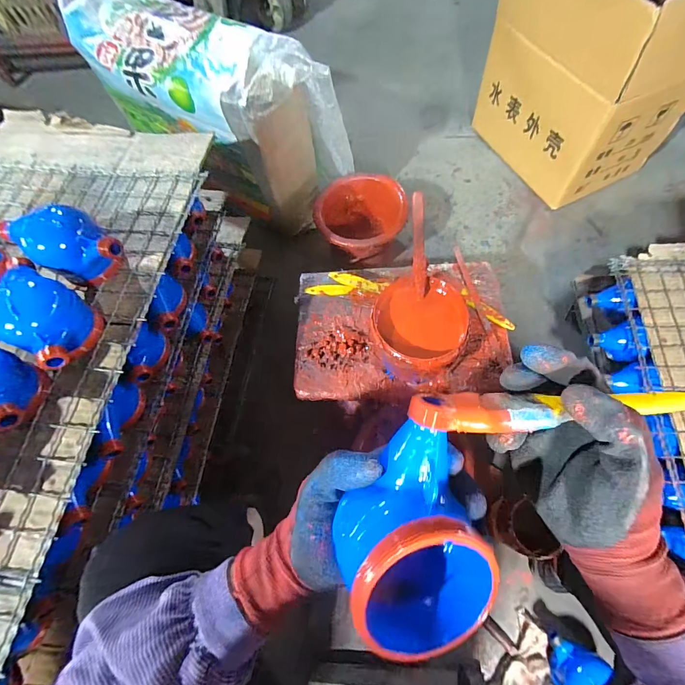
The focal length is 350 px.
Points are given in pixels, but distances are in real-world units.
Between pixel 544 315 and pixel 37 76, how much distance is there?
2.39 meters

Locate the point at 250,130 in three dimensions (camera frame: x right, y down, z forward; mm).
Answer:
(-169, -400, 684)

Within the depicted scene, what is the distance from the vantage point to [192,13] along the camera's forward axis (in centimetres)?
74.6

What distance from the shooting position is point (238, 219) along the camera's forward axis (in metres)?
0.81

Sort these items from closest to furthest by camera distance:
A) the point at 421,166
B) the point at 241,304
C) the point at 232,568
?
the point at 232,568 → the point at 241,304 → the point at 421,166

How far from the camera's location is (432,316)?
0.54 metres

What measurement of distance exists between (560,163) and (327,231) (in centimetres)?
60.8

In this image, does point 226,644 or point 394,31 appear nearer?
point 226,644

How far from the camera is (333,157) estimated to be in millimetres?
857

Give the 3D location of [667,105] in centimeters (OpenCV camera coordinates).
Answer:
(72.2, -52.6, 73.5)

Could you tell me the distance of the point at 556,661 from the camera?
53.4 centimetres

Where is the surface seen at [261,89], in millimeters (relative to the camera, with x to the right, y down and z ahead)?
(-139, -446, 640)

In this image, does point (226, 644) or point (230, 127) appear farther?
point (230, 127)

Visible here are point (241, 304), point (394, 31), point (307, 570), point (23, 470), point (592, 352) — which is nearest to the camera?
point (307, 570)

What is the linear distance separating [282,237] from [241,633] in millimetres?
846

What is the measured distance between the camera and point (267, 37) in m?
0.65

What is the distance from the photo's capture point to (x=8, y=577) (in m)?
0.37

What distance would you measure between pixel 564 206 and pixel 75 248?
1.07 metres

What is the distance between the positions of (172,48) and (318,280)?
521 mm

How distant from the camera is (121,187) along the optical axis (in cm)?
60.7

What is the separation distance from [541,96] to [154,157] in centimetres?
85.6

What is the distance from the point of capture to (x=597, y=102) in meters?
0.69
